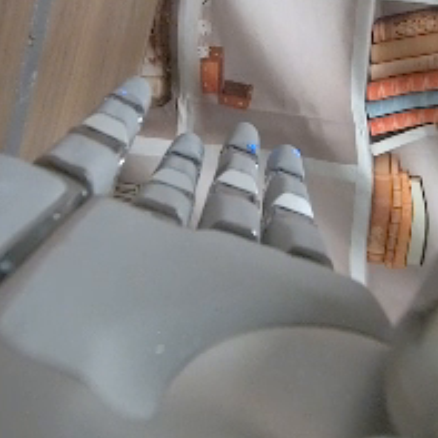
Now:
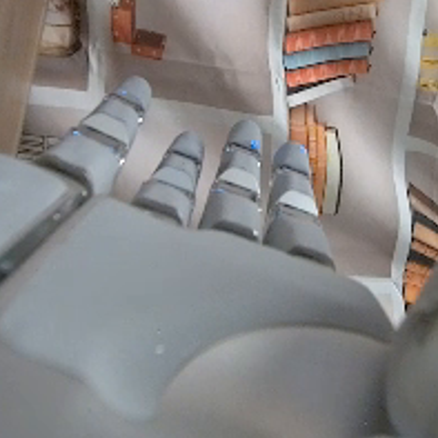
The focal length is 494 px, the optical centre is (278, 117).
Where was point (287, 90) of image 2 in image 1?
[370, 138]
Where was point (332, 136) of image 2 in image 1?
[416, 185]
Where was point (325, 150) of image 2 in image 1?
[410, 199]
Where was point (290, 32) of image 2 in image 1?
[372, 80]
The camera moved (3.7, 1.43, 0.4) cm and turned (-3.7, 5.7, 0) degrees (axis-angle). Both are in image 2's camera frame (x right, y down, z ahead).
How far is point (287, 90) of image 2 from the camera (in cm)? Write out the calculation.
Same point in image 1: (370, 138)
Lens distortion: small
With the camera's turn undone = (370, 138) rotated by (3.7, -5.7, 0) degrees = (320, 106)
Shift in x = 320 − 287 = 33 px
Pixels from centre = 320 − 278 = 42 px
Depth = (focal length × move right − pixels from centre × move ahead) ÷ shift = (494 × 3.7 − 42 × 0.4) ÷ 33 = (1827.8 − 16.8) ÷ 33 = 1811 ÷ 33 = 54.9 cm
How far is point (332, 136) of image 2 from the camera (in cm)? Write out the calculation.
Same point in image 1: (416, 185)
Lens distortion: small, but non-square pixels can throw off triangulation
Depth by eye ≈ 56.5 cm
